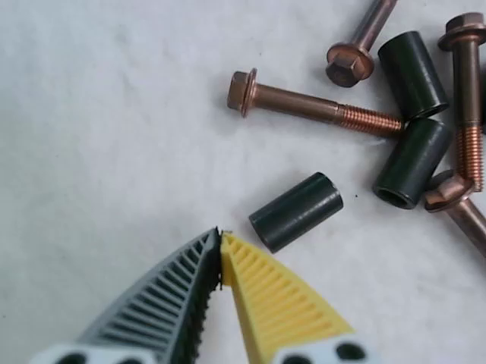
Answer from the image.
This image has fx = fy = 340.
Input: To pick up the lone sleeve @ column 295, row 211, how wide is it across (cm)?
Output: 1.9 centimeters.
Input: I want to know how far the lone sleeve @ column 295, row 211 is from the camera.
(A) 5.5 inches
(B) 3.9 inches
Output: (A)
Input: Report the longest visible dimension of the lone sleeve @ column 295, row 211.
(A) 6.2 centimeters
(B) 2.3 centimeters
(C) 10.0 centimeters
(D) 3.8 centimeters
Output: (D)
